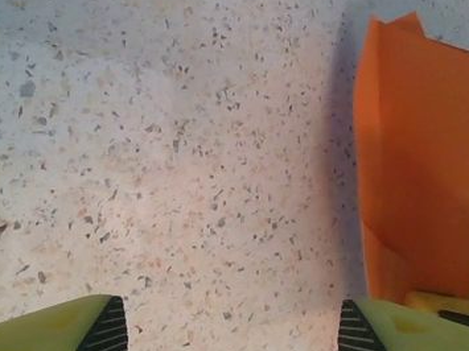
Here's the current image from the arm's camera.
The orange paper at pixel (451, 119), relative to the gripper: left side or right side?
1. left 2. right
2
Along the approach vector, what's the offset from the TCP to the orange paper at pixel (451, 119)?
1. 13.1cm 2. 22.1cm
1
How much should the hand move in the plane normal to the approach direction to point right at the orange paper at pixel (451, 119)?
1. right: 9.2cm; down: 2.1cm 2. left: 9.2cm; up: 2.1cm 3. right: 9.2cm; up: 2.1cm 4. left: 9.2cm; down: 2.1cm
1
